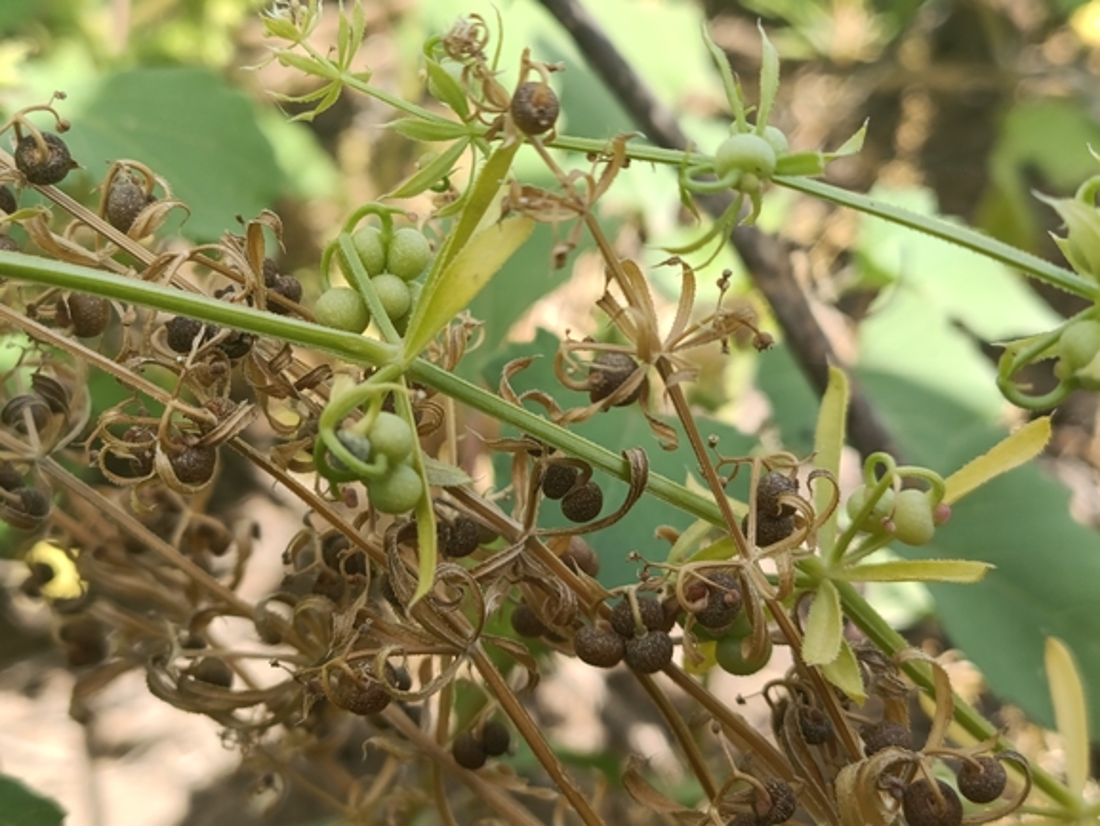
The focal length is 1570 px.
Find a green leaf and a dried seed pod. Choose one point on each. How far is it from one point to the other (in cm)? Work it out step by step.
Green leaf: pixel (182, 142), depth ~ 19.9 cm
Dried seed pod: pixel (357, 689), depth ~ 10.4 cm
Gap across the image ~ 6.3 cm
Depth gap = 19.9 - 10.4 = 9.5 cm
Total distance = sqrt(gap across the image**2 + depth gap**2) = sqrt(6.3**2 + 9.5**2) = 11.4 cm
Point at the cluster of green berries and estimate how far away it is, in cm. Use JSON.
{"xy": [384, 279], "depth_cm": 10.5}
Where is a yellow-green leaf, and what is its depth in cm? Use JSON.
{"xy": [830, 445], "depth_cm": 11.8}
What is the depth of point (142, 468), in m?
0.11
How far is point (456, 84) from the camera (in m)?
0.10
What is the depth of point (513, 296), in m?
0.19
